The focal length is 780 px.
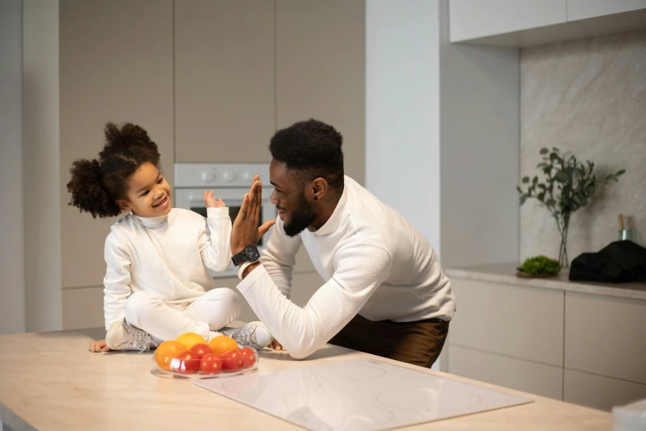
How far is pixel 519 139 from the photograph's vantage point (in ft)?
13.4

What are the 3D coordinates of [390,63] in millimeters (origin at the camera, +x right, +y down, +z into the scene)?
(343, -768, 3975)

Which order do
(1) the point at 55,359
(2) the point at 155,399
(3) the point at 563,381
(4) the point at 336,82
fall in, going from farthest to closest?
(4) the point at 336,82
(3) the point at 563,381
(1) the point at 55,359
(2) the point at 155,399

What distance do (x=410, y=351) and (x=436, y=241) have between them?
60.2 inches

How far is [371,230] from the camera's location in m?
2.03

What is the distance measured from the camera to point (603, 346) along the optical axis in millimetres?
3121

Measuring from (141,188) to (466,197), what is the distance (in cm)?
215

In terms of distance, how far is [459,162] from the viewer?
382cm

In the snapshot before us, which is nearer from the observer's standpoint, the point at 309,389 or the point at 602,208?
the point at 309,389

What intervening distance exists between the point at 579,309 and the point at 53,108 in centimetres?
232

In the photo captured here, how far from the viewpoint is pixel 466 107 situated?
151 inches

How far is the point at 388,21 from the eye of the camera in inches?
156

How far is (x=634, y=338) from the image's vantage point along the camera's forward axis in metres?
3.01

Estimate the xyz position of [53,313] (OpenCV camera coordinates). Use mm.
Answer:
(-1132, 410, 3287)

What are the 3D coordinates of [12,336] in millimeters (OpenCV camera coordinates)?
(-889, 346, 2244)

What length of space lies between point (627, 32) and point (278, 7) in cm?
162

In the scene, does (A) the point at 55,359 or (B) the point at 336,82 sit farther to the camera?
(B) the point at 336,82

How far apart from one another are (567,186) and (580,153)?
0.26 metres

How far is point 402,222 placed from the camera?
222 cm

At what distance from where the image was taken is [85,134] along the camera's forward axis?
10.7 feet

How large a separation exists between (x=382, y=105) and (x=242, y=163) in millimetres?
833

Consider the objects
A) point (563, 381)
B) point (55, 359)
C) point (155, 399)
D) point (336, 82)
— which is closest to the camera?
point (155, 399)

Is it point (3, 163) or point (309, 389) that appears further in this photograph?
point (3, 163)
